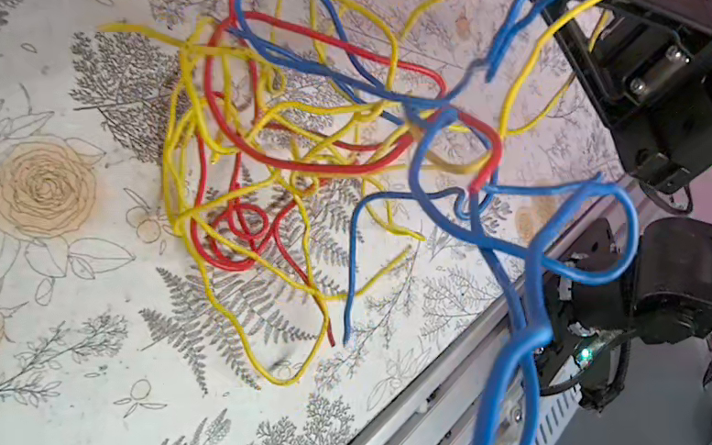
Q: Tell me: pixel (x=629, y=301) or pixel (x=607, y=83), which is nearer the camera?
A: Between pixel (x=607, y=83) and pixel (x=629, y=301), the nearer to the camera turns out to be pixel (x=607, y=83).
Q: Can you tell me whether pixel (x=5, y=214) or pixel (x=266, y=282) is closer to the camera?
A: Of the two, pixel (x=5, y=214) and pixel (x=266, y=282), the one nearest the camera is pixel (x=5, y=214).
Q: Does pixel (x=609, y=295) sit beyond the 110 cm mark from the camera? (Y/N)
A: N
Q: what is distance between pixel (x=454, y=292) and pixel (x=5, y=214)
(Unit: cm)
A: The distance of pixel (x=454, y=292) from pixel (x=5, y=214) is about 26.9 cm.
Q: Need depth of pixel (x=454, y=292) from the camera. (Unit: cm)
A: By my estimate, pixel (x=454, y=292) is 44.7 cm from the camera.
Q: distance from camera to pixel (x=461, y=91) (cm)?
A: Measured from the camera, pixel (x=461, y=91) is 46.2 cm away.
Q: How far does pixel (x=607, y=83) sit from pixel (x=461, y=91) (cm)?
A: Pixel (x=461, y=91) and pixel (x=607, y=83) are 20.9 cm apart.
